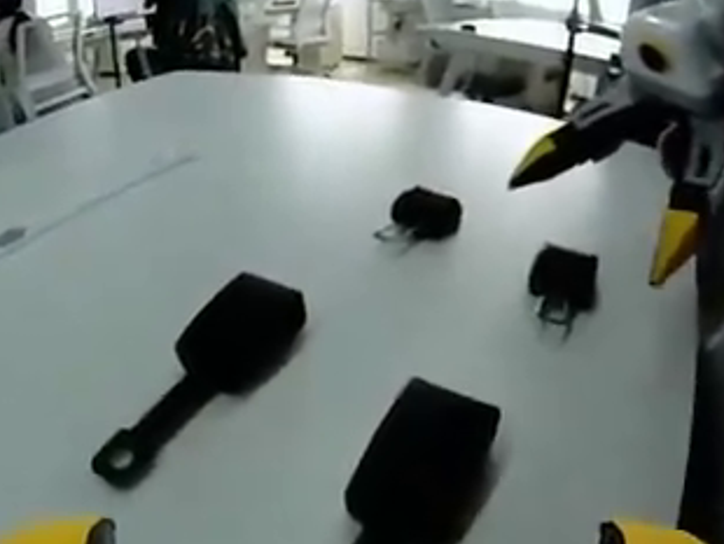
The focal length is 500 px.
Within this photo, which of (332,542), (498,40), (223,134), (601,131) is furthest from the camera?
(498,40)

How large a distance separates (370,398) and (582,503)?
129mm

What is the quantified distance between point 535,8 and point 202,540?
454.2 cm

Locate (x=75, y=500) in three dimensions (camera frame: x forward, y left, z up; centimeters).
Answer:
(20.2, 14.6, -11.6)

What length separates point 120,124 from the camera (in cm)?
74.0

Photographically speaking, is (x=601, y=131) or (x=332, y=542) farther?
(x=601, y=131)

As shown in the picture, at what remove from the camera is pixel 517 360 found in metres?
0.29

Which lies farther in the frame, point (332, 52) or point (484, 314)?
point (332, 52)

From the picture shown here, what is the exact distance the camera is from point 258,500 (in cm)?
21.3

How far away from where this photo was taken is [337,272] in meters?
0.37

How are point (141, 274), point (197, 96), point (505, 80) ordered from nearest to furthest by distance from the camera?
point (141, 274)
point (197, 96)
point (505, 80)

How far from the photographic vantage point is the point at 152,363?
0.942 ft

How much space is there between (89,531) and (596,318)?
33.4 cm

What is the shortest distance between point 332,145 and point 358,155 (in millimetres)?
48

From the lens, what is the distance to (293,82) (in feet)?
3.04

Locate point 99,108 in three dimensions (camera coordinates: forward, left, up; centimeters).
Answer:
(85.6, 52.6, 33.2)

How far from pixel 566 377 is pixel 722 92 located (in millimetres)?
212

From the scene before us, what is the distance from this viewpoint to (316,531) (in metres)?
0.20

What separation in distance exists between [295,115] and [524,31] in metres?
2.00

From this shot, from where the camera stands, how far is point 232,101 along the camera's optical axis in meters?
0.82

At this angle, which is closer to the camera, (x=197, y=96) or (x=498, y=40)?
(x=197, y=96)

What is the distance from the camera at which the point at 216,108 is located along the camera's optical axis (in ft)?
2.56

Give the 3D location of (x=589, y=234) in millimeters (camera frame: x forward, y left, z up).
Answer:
(428, -213, 36)
